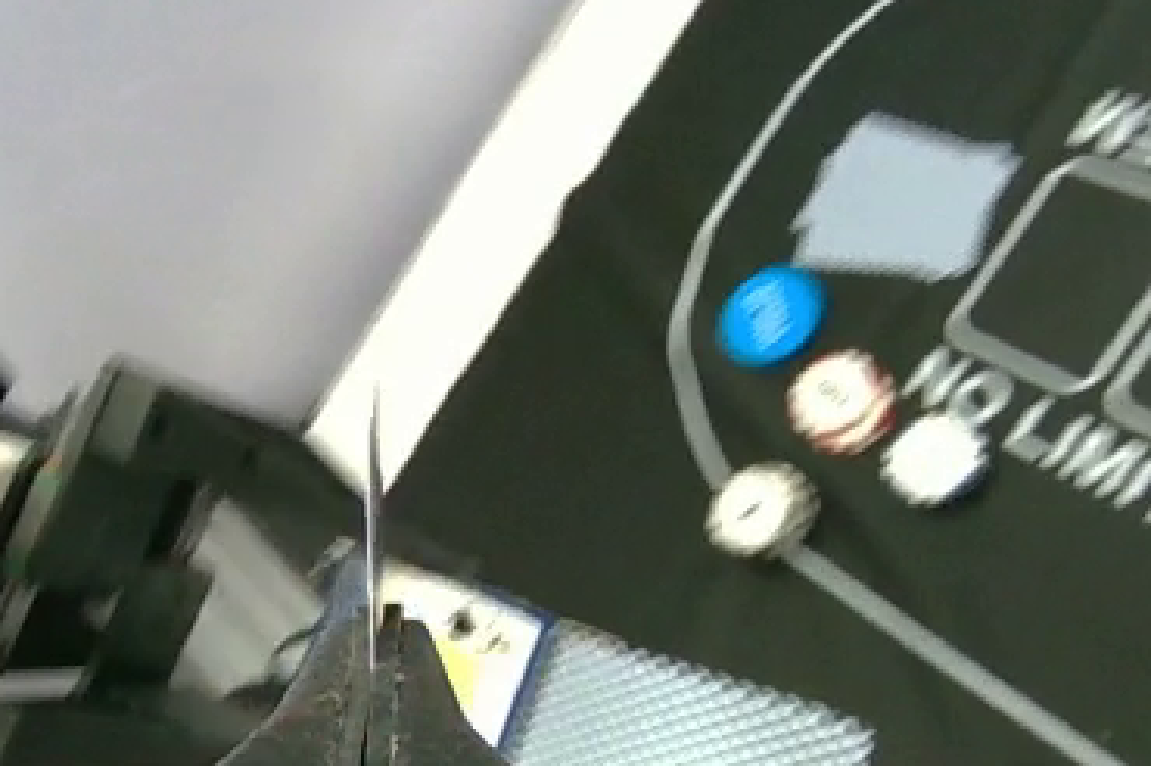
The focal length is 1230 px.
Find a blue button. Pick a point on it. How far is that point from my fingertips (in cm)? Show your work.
Where the fingertips would meet: pixel (381, 648), depth ≈ 14.9 cm
Blue button: pixel (773, 316), depth ≈ 61.8 cm
Ahead = object depth - fingertip depth = 61.8 - 14.9 = 46.9 cm
Right of the fingertips ≈ 17.9 cm
Down from the fingertips ≈ -10.6 cm
Total distance = sqrt(ahead^2 + right^2 + down^2) = sqrt(46.9^2 + 17.9^2 + (-10.6)^2) = 51.3 cm
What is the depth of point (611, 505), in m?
0.656
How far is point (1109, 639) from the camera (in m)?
0.485
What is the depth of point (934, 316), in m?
0.570
